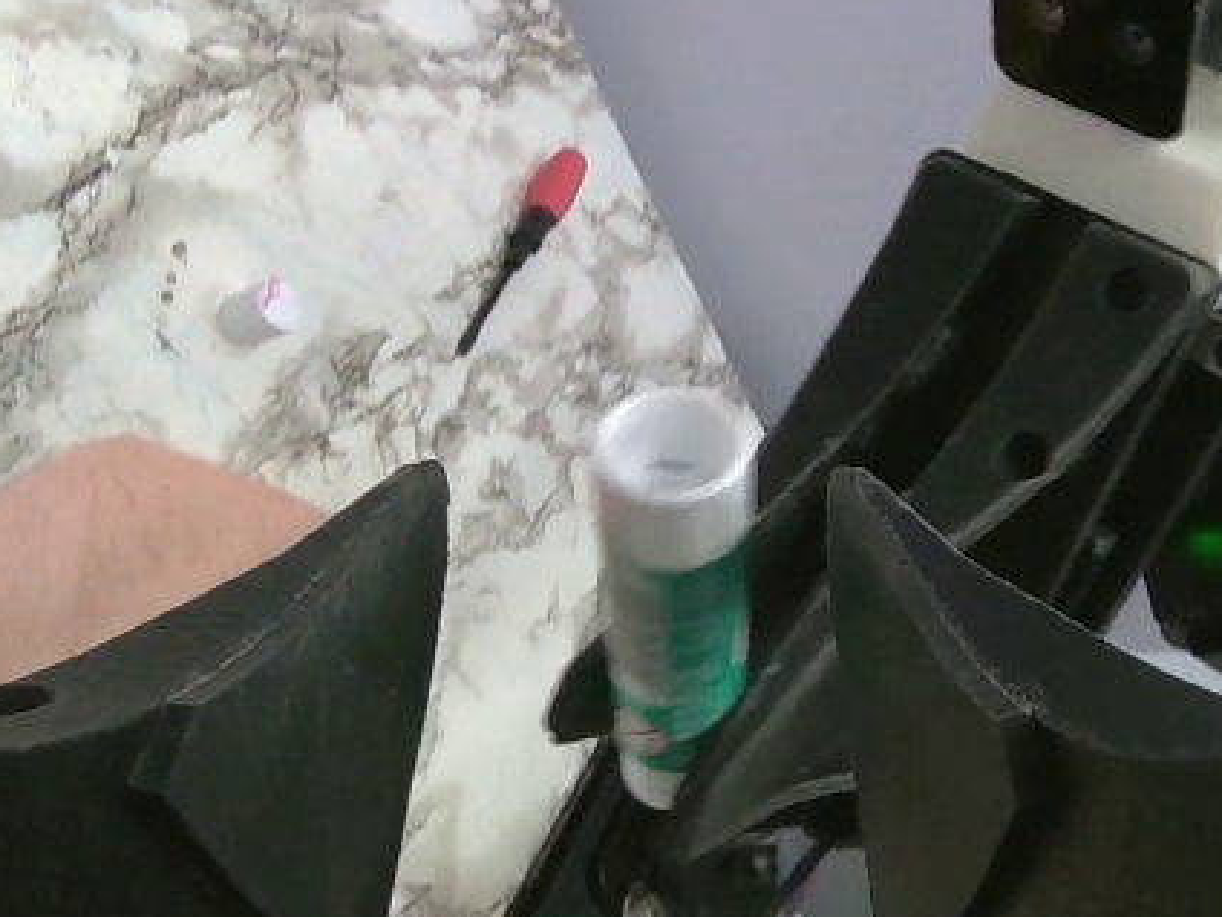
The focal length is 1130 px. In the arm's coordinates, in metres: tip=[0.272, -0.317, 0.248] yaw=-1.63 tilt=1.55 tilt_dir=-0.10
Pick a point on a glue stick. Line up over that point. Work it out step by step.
Glue stick: at (678, 598)
Going straight down, the gripper lands at: (635, 494)
Offset right in the image: about 0.008 m
Offset up in the image: about -0.012 m
Image right, in the arm's axes = (cos(yaw), sin(yaw)) = (cos(-1.63), sin(-1.63)) = (-0.059, -0.998)
Image up, in the arm's axes = (-sin(yaw), cos(yaw)) = (0.998, -0.059)
Move = offset right * image right + offset up * image up = 0.008 * (-0.059, -0.998) + (-0.012) * (0.998, -0.059) = (-0.012, -0.007) m
Goal = tip + move = (0.272, -0.317) + (-0.012, -0.007) = (0.260, -0.324) m
Length of the move = sqrt((-0.012)^2 + (-0.007)^2) = 0.014 m
Lined up to begin with (within 0.02 m)? 0.014 < 0.02, so yes
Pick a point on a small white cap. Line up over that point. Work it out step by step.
Small white cap: at (260, 307)
Going straight down, the gripper lands at: (635, 494)
Offset right in the image: about 0.068 m (as if seen from straight overhead; perspective puts the point's pixel left of the landing spot)
Offset up in the image: about 0.175 m
Image right, in the arm's axes = (cos(yaw), sin(yaw)) = (cos(-1.63), sin(-1.63)) = (-0.059, -0.998)
Image up, in the arm's axes = (-sin(yaw), cos(yaw)) = (0.998, -0.059)
Move = offset right * image right + offset up * image up = 0.068 * (-0.059, -0.998) + 0.175 * (0.998, -0.059) = (0.171, -0.078) m
Goal = tip + move = (0.272, -0.317) + (0.171, -0.078) = (0.443, -0.395) m
Length of the move = sqrt(0.171^2 + (-0.078)^2) = 0.188 m
Lined up to begin with (within 0.02 m)? 0.188 >= 0.02, so no
